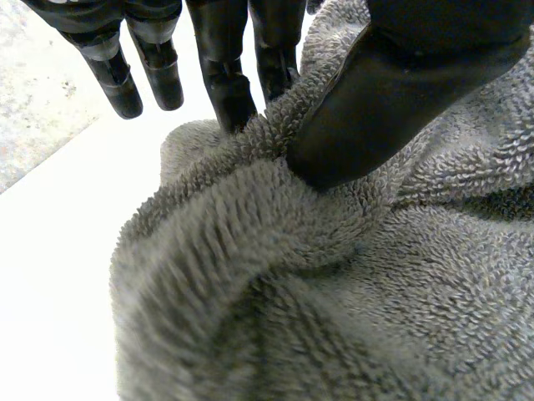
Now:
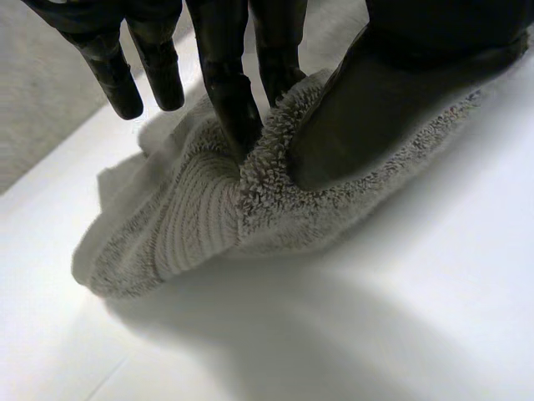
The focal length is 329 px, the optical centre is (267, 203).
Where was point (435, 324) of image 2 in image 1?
out of view
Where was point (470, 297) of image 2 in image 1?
out of view
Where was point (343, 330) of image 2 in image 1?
out of view
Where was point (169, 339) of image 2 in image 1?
out of view
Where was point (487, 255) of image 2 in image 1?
out of view
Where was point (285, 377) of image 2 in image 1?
out of view
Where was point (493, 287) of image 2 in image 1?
out of view
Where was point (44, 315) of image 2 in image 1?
out of view
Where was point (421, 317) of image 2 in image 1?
out of view
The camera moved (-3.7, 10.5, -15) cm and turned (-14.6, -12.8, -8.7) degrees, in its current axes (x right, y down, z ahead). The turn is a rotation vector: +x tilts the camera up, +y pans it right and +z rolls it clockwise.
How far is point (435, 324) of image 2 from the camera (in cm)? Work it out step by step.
In image 1: out of view, so can't triangulate
Depth by eye ≈ 15.5 cm
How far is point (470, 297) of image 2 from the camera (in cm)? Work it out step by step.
In image 1: out of view, so can't triangulate
Depth by eye ≈ 15.7 cm
